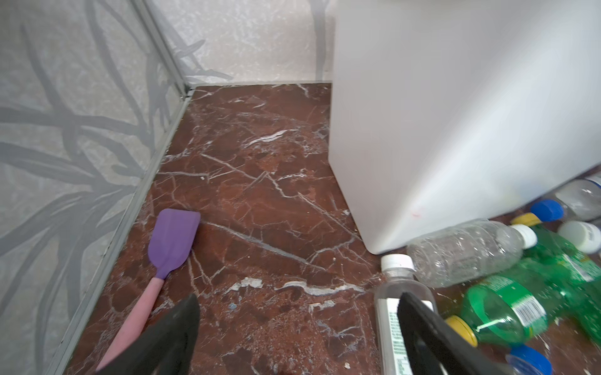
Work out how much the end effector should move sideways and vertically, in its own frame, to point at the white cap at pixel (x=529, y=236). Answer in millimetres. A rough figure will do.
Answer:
right: 312 mm; down: 95 mm
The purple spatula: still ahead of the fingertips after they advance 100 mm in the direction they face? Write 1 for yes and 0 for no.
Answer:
1
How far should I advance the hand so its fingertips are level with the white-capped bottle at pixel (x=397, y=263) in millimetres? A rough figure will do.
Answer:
approximately 142 mm
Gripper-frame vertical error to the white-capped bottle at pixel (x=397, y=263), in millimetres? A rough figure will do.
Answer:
down: 121 mm
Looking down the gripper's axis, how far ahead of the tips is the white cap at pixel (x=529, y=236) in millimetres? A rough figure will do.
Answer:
approximately 159 mm
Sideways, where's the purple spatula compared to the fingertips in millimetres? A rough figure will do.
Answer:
left: 193 mm
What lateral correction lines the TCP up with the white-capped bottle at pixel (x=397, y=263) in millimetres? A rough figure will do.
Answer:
right: 132 mm
